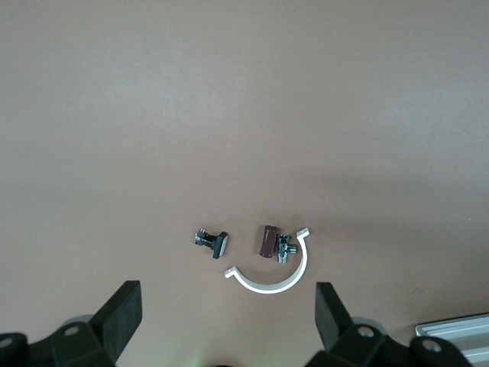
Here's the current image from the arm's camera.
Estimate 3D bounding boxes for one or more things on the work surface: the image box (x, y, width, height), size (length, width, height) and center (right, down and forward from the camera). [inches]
- dark brown knob: [260, 226, 20, 32]; [2.5, 1.1, 1.0]; [2.0, 4.6, 24.0] in
- white curved handle: [225, 228, 84, 66]; [7.7, 3.9, 0.9]; [2.6, 7.0, 24.4] in

